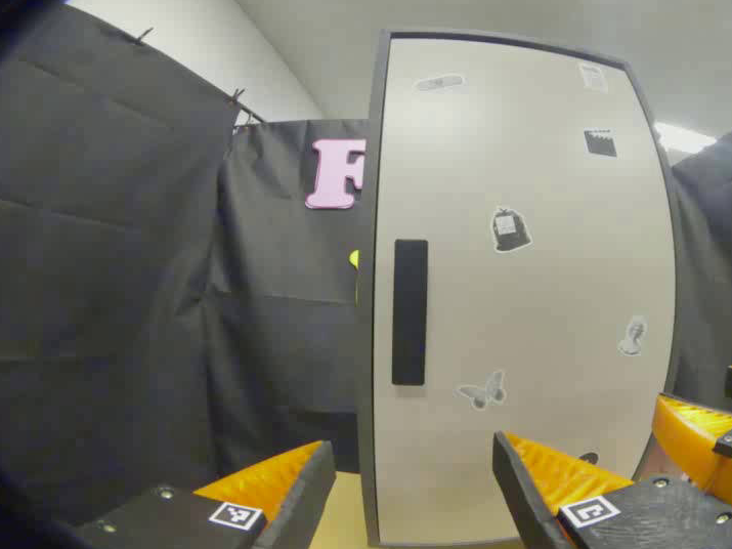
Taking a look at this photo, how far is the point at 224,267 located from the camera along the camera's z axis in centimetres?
104.4

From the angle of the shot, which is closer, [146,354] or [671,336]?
[671,336]

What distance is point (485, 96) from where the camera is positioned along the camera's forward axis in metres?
0.324

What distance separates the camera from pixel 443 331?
0.989 feet

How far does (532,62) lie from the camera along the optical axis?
0.324m

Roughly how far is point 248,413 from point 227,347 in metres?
0.258

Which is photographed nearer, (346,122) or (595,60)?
(595,60)

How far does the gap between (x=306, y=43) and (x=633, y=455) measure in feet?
9.278

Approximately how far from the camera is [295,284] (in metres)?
1.029

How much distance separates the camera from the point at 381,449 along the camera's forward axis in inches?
11.69

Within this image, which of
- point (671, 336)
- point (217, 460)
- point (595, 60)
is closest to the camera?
point (671, 336)

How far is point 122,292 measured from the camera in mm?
737

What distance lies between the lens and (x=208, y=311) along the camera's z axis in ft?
3.317

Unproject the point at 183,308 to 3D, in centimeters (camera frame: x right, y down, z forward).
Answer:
(-59.0, 12.4, 93.5)

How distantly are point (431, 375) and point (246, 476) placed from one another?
0.231 meters

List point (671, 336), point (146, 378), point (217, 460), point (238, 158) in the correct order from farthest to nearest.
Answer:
1. point (238, 158)
2. point (217, 460)
3. point (146, 378)
4. point (671, 336)

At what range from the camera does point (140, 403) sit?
2.371ft

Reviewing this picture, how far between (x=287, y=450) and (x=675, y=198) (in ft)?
3.977

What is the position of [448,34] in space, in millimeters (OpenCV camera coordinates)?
(113, -421, 362)

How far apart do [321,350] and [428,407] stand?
0.707 meters

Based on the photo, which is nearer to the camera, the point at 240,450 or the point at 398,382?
the point at 398,382

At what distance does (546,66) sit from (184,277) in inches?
43.54

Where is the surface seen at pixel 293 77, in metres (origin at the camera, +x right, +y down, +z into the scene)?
(-0.646, -1.815, 2.184)
